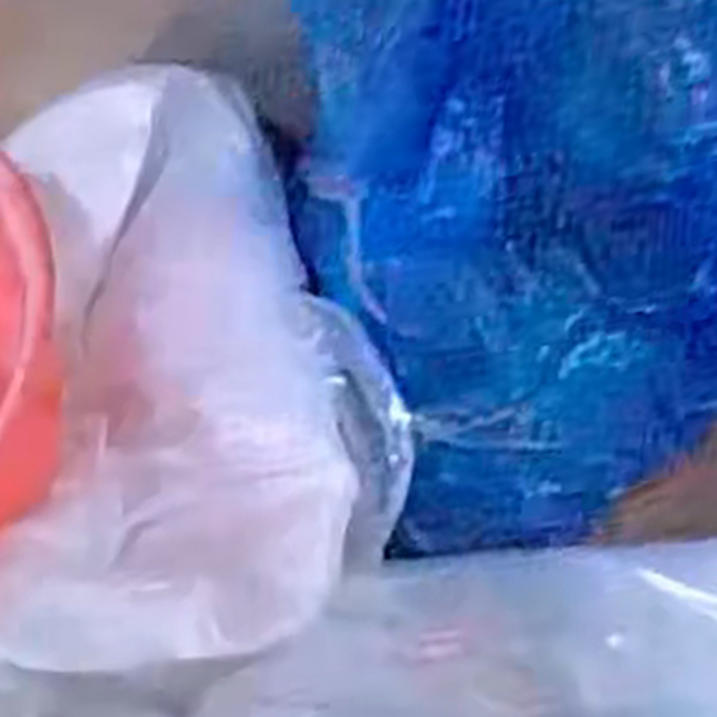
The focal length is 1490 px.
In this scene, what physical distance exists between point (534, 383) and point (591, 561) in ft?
0.43

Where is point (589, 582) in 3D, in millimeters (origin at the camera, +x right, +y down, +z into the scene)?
(146, 142, 950)

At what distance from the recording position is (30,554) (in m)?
0.82

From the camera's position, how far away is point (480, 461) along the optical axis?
3.068ft

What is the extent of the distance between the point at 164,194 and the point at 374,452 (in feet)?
0.70

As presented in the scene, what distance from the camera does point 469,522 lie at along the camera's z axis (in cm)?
96.4

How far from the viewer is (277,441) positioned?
0.87 meters

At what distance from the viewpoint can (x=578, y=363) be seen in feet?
2.98

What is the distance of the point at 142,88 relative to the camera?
96.7cm

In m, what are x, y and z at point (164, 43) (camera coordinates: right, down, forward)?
(-0.127, -0.204, 0.990)

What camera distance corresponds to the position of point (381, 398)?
0.90 metres

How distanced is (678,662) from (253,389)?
1.023 ft

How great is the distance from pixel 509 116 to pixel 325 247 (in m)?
0.13

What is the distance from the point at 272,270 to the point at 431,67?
0.15 meters

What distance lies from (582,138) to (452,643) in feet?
1.03

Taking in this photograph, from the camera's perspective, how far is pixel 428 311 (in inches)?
35.87

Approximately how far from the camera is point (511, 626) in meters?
0.93

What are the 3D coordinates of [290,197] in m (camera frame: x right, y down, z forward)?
(-0.042, -0.099, 0.940)

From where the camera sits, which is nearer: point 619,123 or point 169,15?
point 619,123
